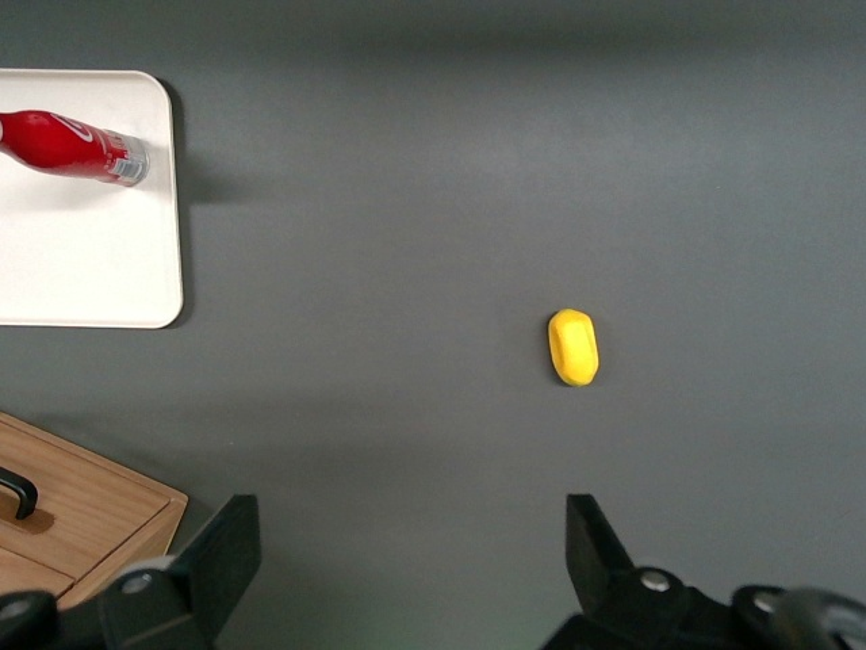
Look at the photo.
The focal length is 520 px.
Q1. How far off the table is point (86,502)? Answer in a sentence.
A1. Measured up from the table, point (86,502) is at 8.0 cm.

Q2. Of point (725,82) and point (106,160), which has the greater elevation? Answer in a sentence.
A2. Of point (725,82) and point (106,160), point (106,160) is higher.

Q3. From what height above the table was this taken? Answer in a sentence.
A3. The lens's height over the table is 56.7 cm.

